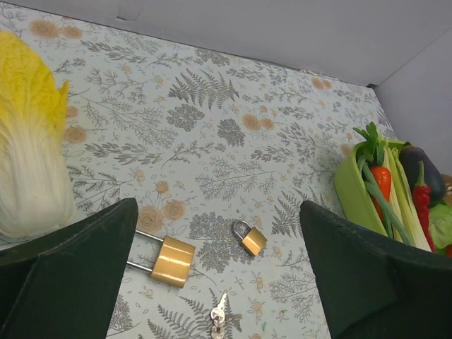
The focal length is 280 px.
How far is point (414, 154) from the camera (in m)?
0.579
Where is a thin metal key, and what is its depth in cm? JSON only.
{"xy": [217, 313], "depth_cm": 36.6}
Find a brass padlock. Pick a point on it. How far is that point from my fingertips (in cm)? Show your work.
Where the fingertips would meet: at (217, 205), depth ≈ 14.9 cm
Brass padlock: at (173, 263), depth ≈ 35.4 cm
Forward = object depth − fingertip depth = 35.4 − 14.9 = 20.5 cm
Right of the fingertips ≈ -5.9 cm
Down from the fingertips ≈ 9.8 cm
Distance = √(forward² + right² + down²) = √(20.5² + (-5.9)² + 9.8²) = 23.5 cm
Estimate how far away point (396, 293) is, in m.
0.068
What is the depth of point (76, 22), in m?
0.477
